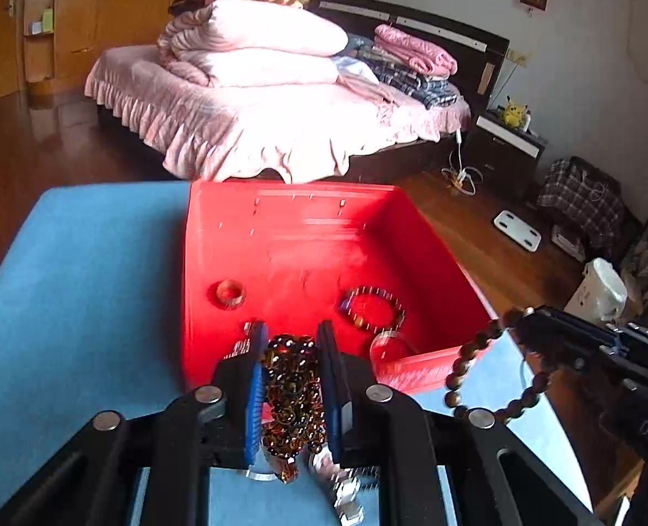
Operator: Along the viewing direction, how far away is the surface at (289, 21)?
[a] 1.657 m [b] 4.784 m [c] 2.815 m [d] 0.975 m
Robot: [d]
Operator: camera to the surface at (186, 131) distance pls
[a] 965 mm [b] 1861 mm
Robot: [a]
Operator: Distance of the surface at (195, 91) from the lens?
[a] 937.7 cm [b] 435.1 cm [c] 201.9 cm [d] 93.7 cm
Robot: [d]
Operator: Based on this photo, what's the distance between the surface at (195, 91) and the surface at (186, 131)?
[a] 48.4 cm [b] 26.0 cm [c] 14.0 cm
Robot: [c]
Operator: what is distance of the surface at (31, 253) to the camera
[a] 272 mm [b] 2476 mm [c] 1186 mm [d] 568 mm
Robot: [a]
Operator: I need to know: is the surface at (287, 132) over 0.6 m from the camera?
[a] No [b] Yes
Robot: [b]
